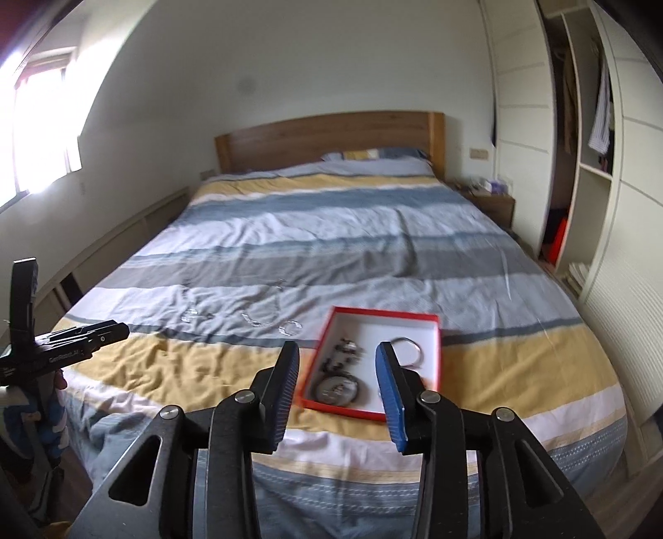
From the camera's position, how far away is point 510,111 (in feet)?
4.064

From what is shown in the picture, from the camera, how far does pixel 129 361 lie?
16.84 inches

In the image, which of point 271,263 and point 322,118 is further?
point 322,118

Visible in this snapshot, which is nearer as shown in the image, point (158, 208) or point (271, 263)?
point (271, 263)

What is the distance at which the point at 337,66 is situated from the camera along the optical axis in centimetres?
143.2

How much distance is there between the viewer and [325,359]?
1.448 ft

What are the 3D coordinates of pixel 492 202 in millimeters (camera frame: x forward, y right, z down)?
(1543, 1121, -585)

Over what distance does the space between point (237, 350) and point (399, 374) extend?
448mm

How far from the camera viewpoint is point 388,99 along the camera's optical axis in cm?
155.6

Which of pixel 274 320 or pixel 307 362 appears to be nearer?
pixel 307 362

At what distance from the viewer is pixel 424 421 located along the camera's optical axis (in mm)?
72

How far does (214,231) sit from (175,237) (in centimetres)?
24.2

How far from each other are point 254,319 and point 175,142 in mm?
2284

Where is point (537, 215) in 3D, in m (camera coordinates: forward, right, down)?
(1.238, 1.297, -0.437)

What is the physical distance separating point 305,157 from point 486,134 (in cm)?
152.2

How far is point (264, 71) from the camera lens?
1.467 meters

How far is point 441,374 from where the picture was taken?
15.10 inches

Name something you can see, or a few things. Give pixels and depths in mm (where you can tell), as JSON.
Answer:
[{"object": "window", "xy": [37, 125]}, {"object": "nightstand", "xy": [493, 203], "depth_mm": 1547}]
